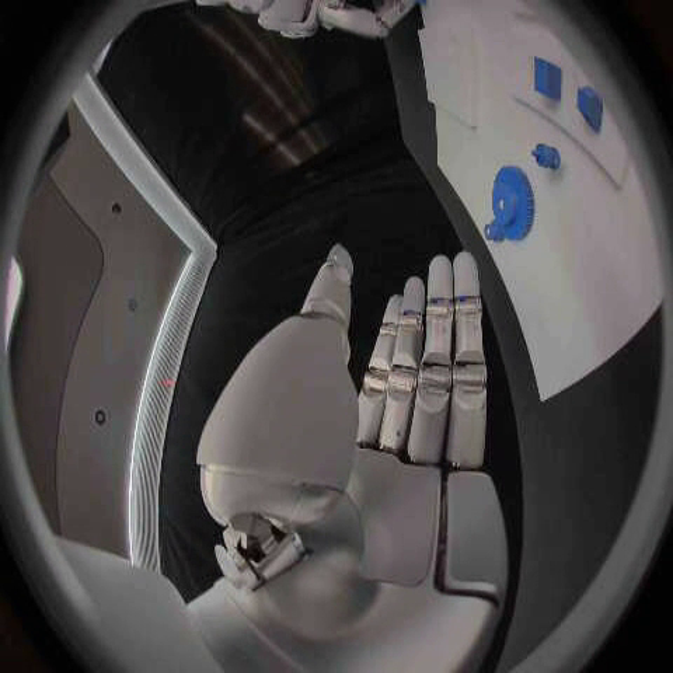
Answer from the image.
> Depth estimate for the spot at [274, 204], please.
Around 123.7 centimeters.
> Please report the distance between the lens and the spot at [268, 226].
Around 122.6 centimeters.
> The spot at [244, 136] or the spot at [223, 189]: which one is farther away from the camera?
The spot at [223, 189].
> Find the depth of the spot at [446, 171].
Around 23.6 centimeters.
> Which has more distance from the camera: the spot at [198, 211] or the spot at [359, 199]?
The spot at [198, 211].
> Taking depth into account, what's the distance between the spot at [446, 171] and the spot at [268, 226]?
Around 127.3 centimeters.
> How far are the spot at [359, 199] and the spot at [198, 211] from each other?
Around 137.0 centimeters.
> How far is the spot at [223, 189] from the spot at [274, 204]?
Around 41.9 centimeters.
